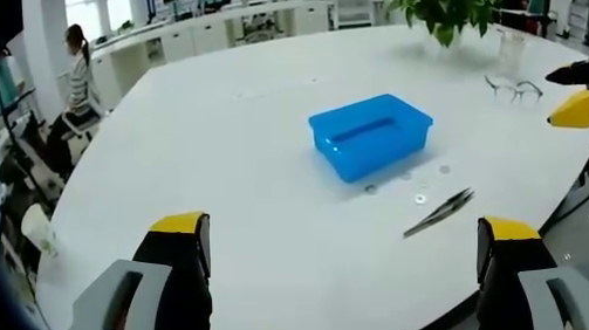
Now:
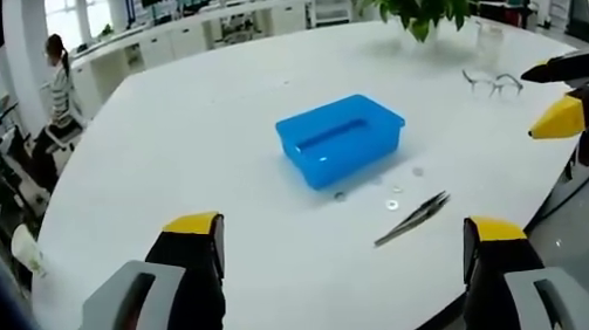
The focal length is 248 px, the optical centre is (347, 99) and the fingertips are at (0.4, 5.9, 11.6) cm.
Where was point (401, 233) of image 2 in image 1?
[428, 226]
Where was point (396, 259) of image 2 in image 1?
[419, 252]
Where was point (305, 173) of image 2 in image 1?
[336, 166]
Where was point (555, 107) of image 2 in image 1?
[573, 97]
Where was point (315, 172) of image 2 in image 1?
[347, 165]
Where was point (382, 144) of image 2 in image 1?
[410, 141]
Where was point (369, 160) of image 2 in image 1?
[398, 156]
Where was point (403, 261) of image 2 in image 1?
[428, 253]
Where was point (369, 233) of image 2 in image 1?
[397, 225]
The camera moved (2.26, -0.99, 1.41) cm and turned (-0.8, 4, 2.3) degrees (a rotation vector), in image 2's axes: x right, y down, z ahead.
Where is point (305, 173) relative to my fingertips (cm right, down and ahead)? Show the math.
Same point in image 1: (336, 166)
Lens distortion: too large to triangulate
Depth by eye ~ 31.5 cm
Right of the camera ~ -5.7 cm
Down from the camera ~ 9.9 cm
From the fingertips = (right, down, depth) - fingertips = (-5.7, 9.9, 31.5) - (0.4, 5.9, 11.6) = (-6.1, 4.0, 19.9) cm
Would closing now pinch that exact spot? no
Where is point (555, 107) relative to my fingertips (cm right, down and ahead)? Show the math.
Same point in image 1: (573, 97)
Lens distortion: too large to triangulate
Depth by eye ~ 14.1 cm
Right of the camera ~ 16.0 cm
Down from the camera ~ 0.6 cm
From the fingertips = (right, down, depth) - fingertips = (16.0, 0.6, 14.1) - (0.4, 5.9, 11.6) = (15.6, -5.3, 2.5) cm
Would closing now pinch that exact spot? no
